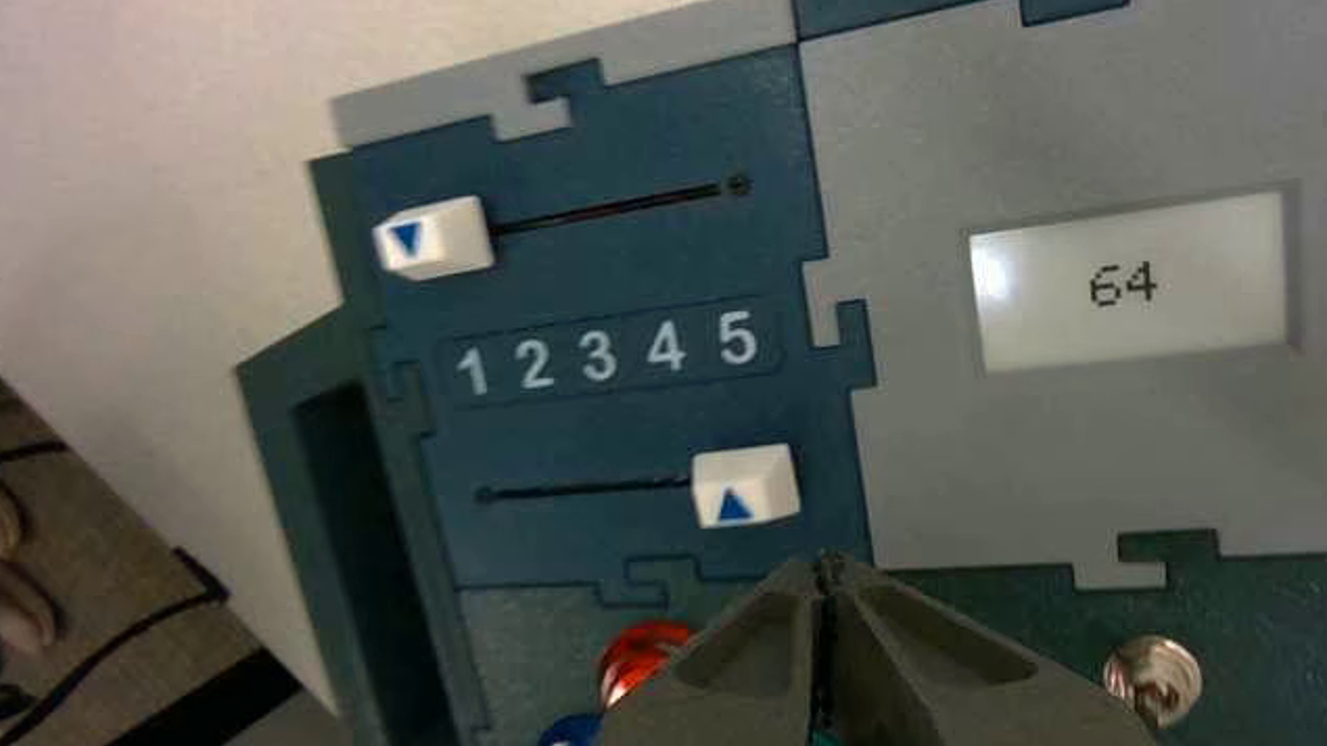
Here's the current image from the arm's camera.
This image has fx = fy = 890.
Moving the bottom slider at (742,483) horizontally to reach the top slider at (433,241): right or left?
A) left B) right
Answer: A
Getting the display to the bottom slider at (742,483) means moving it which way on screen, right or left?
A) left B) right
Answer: A
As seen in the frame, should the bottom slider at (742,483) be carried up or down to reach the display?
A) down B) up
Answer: B
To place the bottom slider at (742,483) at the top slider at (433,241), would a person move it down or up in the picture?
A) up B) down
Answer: A
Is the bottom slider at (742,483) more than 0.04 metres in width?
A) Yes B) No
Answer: B
